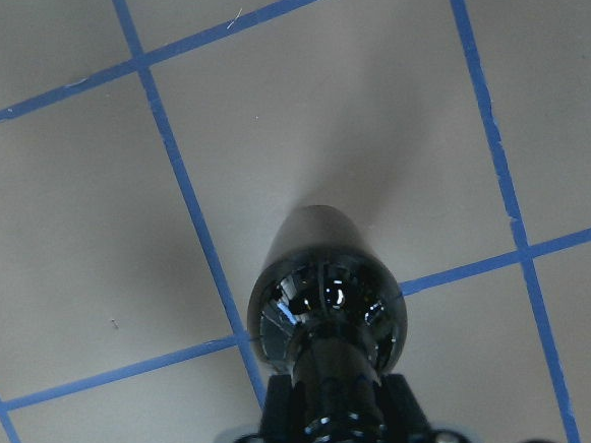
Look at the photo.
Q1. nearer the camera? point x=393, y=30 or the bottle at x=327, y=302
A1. the bottle at x=327, y=302

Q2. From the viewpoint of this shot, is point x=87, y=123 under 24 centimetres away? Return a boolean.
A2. false

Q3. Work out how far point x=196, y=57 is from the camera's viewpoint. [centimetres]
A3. approximately 36.6 centimetres

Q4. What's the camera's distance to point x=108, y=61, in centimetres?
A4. approximately 37.3 centimetres

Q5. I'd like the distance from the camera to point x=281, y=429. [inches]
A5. approximately 4.8 inches

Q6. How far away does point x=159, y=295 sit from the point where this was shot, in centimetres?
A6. approximately 40.0 centimetres

